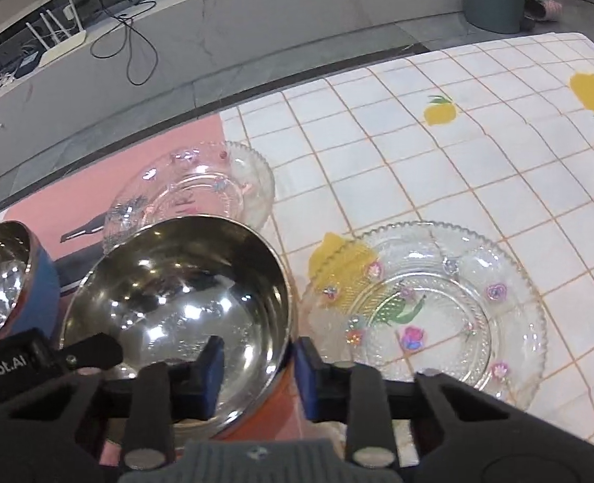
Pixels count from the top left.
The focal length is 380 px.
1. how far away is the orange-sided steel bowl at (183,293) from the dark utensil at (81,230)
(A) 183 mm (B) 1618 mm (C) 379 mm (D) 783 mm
A
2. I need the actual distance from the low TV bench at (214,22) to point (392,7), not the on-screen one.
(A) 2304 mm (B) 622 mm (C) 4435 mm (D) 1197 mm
B
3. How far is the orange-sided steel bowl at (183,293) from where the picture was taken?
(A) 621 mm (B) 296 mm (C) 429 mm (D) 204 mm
D
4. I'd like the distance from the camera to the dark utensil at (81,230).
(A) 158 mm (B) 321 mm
B
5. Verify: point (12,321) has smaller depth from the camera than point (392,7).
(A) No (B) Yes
B
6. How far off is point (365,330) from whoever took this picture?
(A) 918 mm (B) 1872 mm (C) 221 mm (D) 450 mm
C
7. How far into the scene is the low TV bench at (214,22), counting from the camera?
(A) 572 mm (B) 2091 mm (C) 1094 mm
C
